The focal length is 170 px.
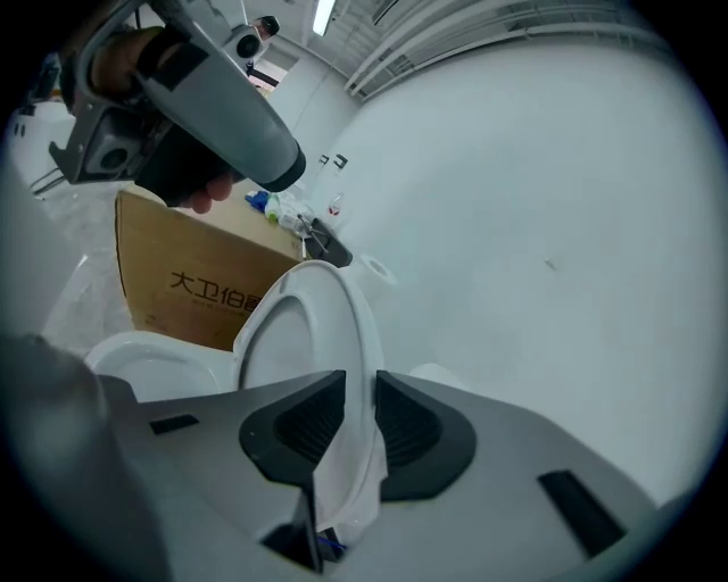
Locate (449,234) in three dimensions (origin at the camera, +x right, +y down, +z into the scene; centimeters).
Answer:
(22.8, -14.6, 42.1)

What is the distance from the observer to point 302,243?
60.8 cm

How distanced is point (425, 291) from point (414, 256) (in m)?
0.122

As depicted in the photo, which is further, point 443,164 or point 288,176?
point 443,164

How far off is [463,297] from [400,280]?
19.6 cm

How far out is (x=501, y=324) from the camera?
276mm

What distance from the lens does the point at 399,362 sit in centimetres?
41.8

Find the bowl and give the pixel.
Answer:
(149, 362)

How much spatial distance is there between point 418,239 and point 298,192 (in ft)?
6.280

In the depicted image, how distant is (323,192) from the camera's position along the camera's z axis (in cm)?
161.8

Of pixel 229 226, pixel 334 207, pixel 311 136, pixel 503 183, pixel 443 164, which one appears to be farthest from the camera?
pixel 311 136

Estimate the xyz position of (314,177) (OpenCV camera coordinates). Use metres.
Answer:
(-0.810, -1.812, 2.454)

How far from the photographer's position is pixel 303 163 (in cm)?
6.6

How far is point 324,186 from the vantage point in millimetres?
1686

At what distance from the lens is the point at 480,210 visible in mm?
366

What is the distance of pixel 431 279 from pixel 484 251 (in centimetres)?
14.3

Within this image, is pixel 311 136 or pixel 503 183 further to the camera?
pixel 311 136

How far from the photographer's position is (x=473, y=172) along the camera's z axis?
15.90 inches
